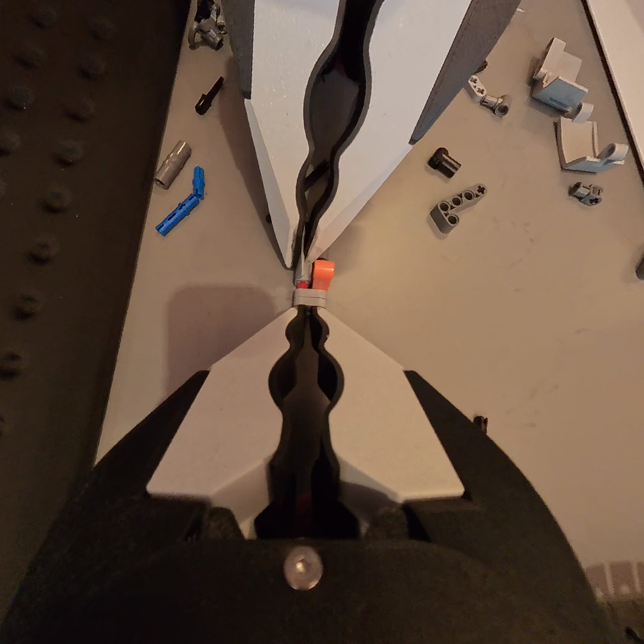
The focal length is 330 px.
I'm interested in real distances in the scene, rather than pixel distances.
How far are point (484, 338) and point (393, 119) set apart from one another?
109 mm

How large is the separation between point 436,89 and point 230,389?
0.379 feet

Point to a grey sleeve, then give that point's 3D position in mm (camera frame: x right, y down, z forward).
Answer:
[173, 165], at (-71, -73, 158)

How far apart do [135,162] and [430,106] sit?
0.12 meters

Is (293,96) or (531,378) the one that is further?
(531,378)

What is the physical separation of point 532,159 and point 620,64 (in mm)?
104

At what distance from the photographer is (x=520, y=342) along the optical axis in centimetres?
17.2

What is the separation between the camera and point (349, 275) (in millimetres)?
166

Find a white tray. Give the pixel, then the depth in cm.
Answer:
(638, 73), 23.4 cm

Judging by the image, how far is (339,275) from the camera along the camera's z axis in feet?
0.54

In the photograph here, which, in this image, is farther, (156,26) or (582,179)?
(582,179)

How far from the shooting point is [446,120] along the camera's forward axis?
0.661 feet

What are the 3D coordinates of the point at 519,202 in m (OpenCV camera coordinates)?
(0.110, -0.066, 0.195)

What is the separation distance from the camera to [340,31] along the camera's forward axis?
0.10 m

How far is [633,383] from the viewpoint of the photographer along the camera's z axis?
0.18m

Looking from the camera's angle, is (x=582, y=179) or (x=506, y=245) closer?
(x=506, y=245)

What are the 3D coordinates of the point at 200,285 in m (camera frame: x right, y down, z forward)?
(-0.057, -0.016, 0.151)

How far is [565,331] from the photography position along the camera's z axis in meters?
0.18

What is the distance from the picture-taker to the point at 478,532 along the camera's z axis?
57mm
